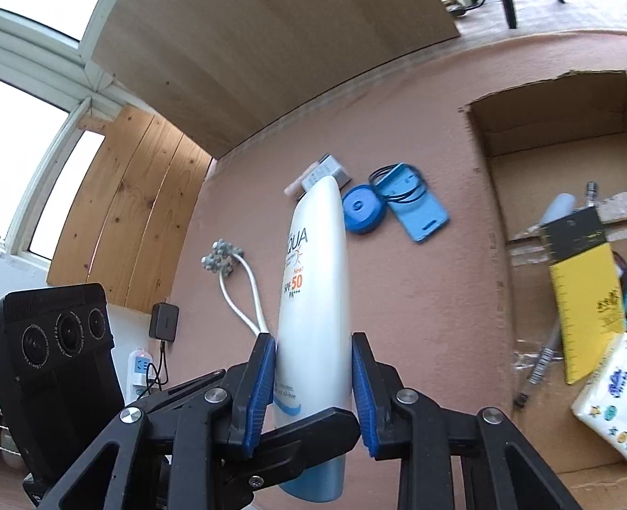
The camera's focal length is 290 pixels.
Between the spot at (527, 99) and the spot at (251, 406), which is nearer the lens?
spot at (251, 406)
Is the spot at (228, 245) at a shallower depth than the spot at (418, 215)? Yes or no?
no
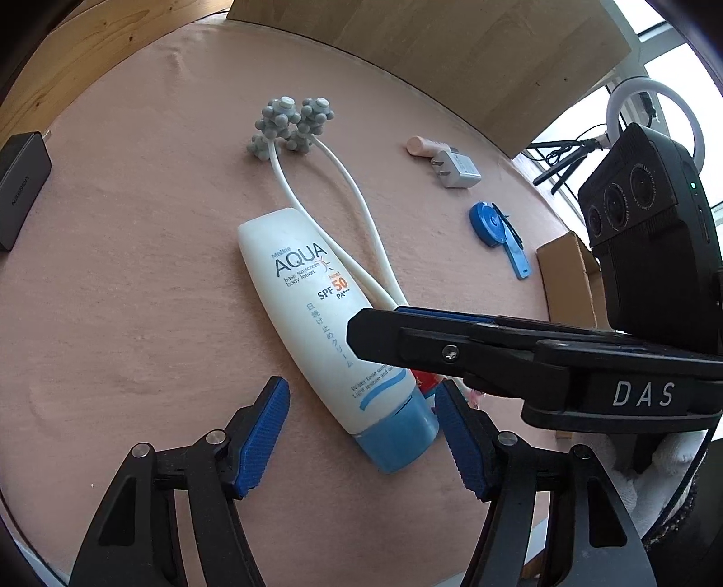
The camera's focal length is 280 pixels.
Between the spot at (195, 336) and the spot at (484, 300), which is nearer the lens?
spot at (195, 336)
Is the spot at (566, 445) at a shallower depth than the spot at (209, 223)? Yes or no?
no
